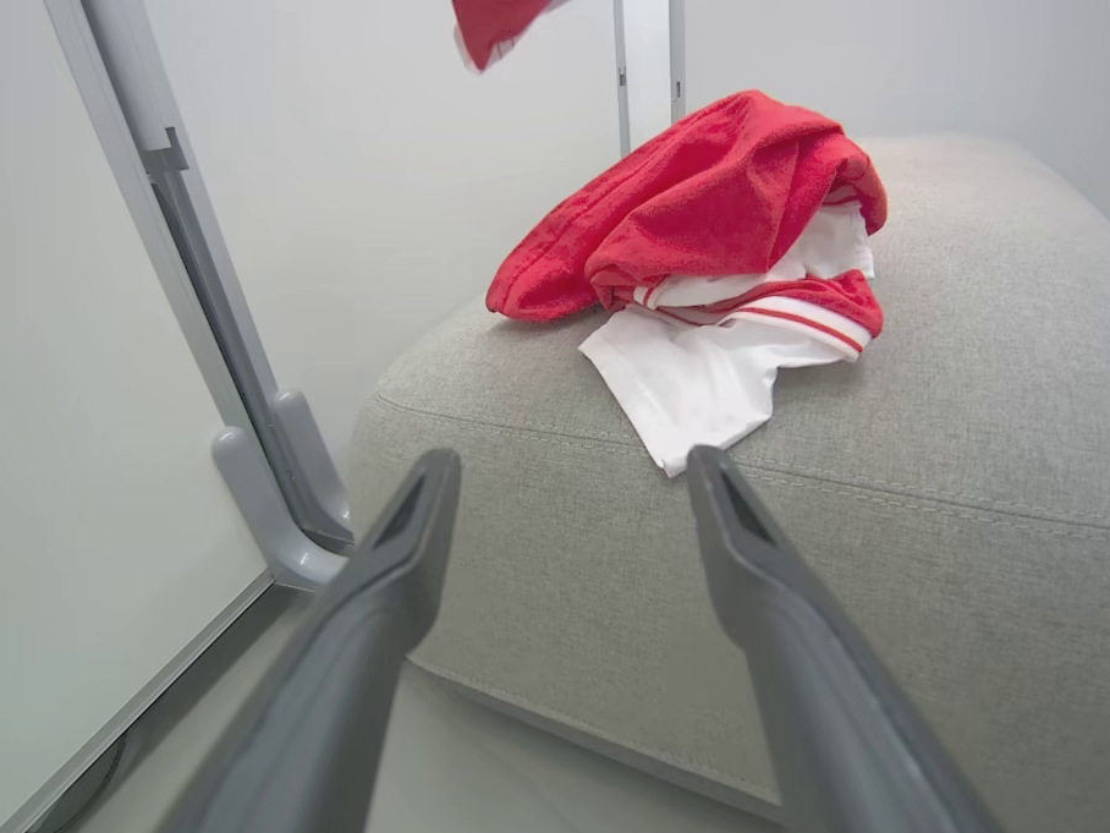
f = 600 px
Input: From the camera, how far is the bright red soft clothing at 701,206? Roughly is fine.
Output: Roughly 321 mm from the viewpoint.
